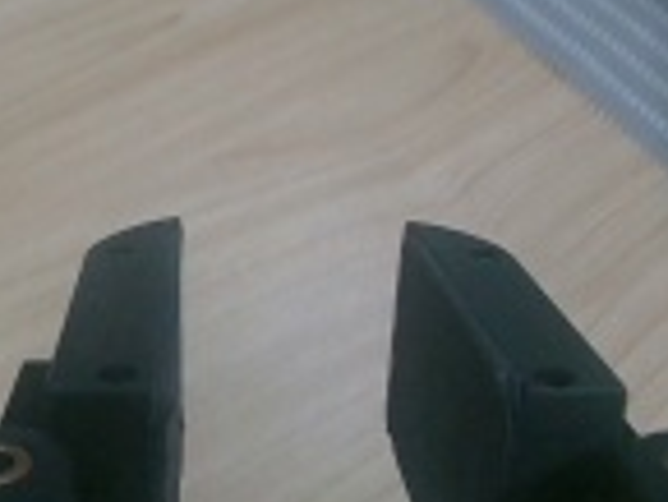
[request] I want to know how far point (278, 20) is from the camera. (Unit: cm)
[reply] That's 32.7 centimeters.
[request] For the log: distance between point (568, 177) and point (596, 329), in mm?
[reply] 52 millimeters or so.
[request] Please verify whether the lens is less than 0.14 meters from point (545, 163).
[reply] no
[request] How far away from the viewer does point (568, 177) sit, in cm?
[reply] It's about 30.4 centimeters away.
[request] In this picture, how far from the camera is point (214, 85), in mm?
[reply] 306 millimeters from the camera.
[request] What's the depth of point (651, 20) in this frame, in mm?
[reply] Depth: 348 millimeters.
